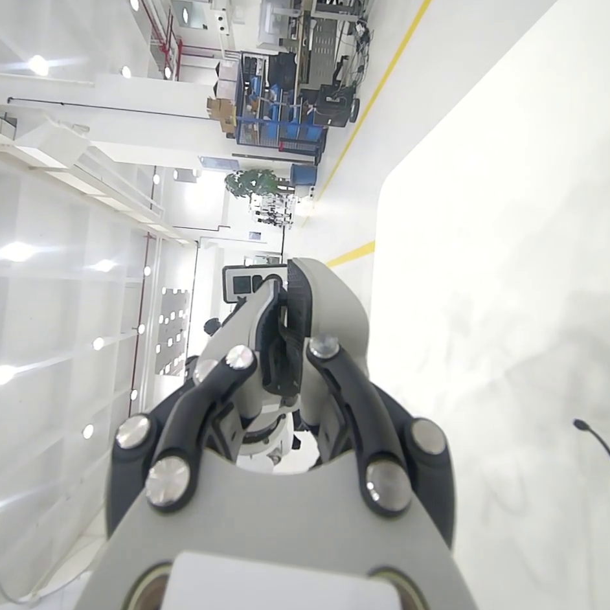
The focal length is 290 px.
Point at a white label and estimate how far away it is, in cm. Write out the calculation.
Location: (217, 598)
Edges: (164, 596), (397, 596)
Size in pixels = 397 − 164 = 233 px
Actual size ≈ 3.6 cm
Depth = focal length × actual size ÷ size in pixels = 290 × 3.6 ÷ 233 = 4.5 cm
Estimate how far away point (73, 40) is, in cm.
479.8
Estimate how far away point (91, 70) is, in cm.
510.5
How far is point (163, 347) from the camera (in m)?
7.594
